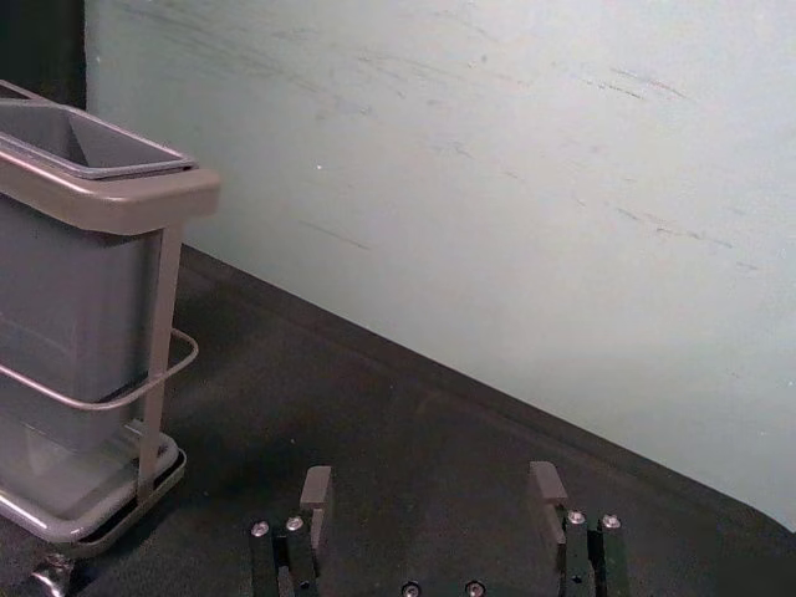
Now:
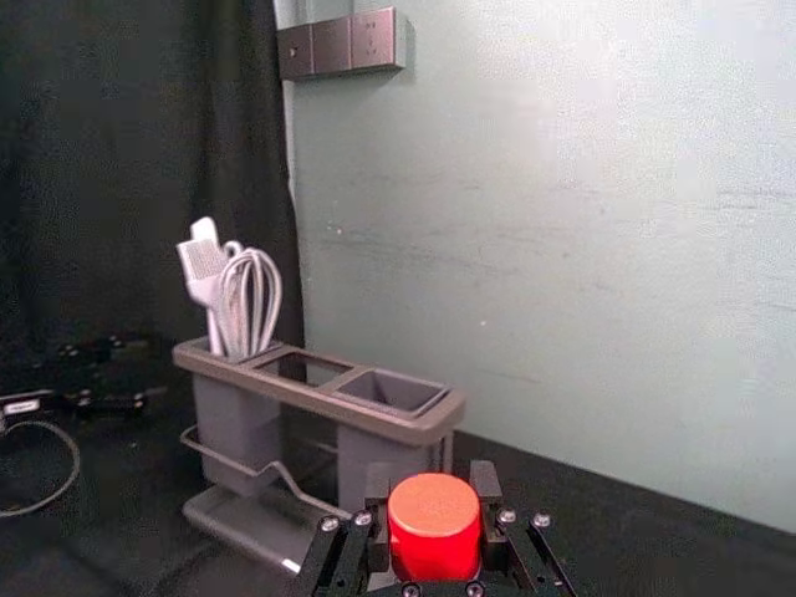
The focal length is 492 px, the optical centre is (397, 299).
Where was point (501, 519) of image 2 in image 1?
on the gripper
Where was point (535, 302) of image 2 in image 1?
[383, 155]
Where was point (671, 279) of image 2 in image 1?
[533, 159]
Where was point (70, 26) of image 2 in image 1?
out of view
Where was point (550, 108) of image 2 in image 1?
out of view
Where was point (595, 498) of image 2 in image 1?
[398, 375]
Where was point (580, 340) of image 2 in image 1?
[422, 209]
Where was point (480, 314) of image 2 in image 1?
[318, 155]
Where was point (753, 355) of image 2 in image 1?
[584, 257]
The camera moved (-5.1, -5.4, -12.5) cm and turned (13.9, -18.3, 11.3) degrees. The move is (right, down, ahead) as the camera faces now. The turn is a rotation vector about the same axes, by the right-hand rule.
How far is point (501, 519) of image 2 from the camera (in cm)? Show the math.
Match in image 1: it moves with the camera, so can't triangulate
Depth ≈ 13.2 cm
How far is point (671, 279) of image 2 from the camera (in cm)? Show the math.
Match in image 1: (533, 159)
Lens distortion: small
Without the rotation = (533, 159) rotated by (-13.9, 18.3, -11.3) degrees = (690, 229)
Shift in y = 229 - 279 = -50 px
Pixels from centre = 229 - 299 = -70 px
Depth = (focal length · move down - pixels from centre · move ahead) / shift = (492 · (-5.4) - (-70) · (-12.5)) / (-50) = (-2656.8 - 875) / (-50) = -3531.8 / (-50) = 70.6 cm
